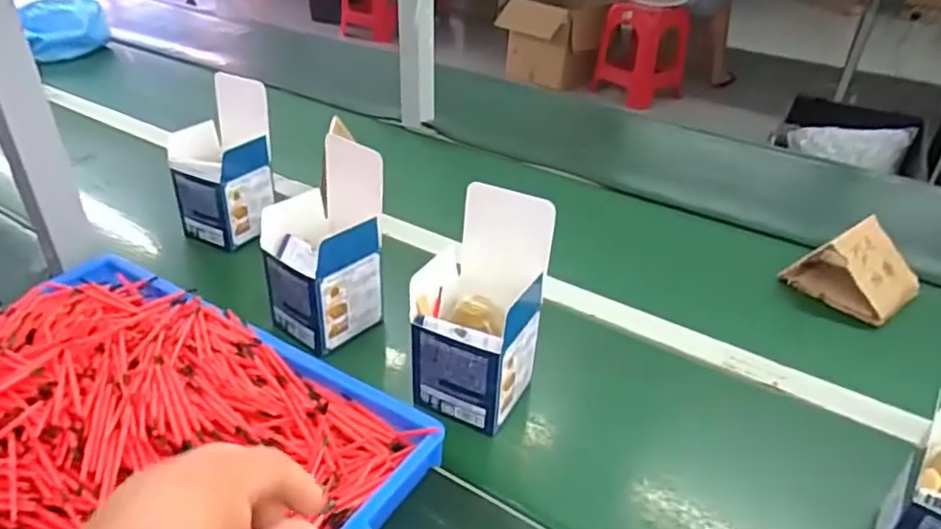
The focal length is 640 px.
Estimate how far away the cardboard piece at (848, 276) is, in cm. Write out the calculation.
Endpoints: (780, 280), (875, 215)
Physical size ≈ 12.8 cm
Size in the image = √((875 − 780)² + (280 − 215)²) = 115 px
Depth = focal length × physical size ÷ size in the image = 640 × 12.8 ÷ 115 = 71.2 cm
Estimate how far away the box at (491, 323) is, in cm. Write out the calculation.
Endpoints: (491, 184), (455, 419)
Physical size ≈ 20.0 cm
Size in the image = √((491 − 455)² + (419 − 184)²) = 238 px
Depth = focal length × physical size ÷ size in the image = 640 × 20.0 ÷ 238 = 53.8 cm
